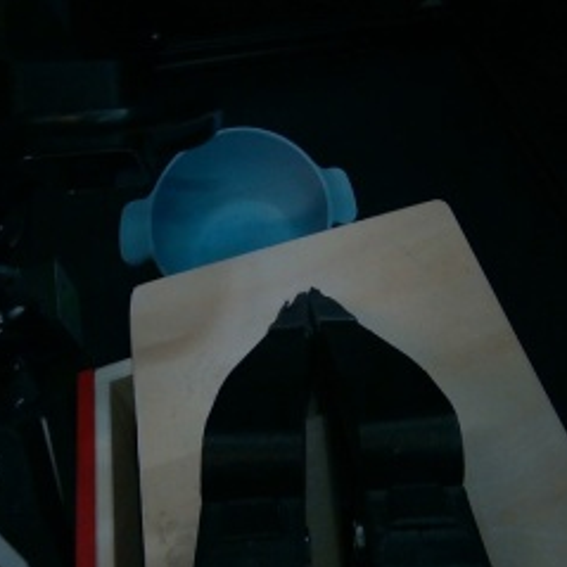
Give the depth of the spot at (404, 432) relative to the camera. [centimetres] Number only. 7.2
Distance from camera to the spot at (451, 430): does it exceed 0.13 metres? Nope
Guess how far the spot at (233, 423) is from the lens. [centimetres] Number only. 7.5
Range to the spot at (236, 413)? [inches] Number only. 3.0
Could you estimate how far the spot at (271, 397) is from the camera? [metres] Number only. 0.082
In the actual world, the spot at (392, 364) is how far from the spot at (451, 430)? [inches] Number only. 0.8
